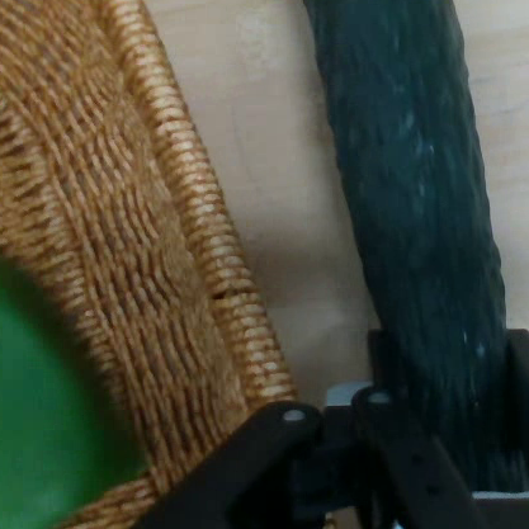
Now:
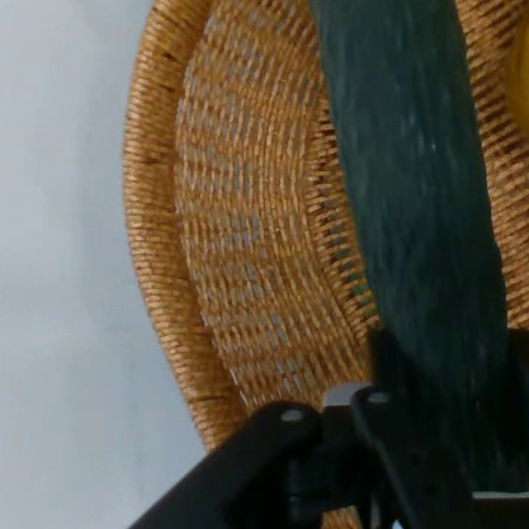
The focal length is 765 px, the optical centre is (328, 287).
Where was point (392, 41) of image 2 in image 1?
moved
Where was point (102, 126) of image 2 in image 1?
out of view
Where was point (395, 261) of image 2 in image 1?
moved
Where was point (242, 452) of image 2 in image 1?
on the gripper
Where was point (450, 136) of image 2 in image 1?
moved
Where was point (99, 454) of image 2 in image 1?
out of view
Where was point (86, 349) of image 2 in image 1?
out of view
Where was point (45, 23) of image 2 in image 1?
out of view
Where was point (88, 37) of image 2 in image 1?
out of view
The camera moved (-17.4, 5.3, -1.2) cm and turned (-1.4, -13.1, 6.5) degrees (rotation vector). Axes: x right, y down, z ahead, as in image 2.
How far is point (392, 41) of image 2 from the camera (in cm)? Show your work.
Same point in image 1: it moved, so can't triangulate
Estimated depth ≈ 17.0 cm
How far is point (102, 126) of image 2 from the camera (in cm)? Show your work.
Same point in image 1: out of view, so can't triangulate
Estimated depth ≈ 34.9 cm
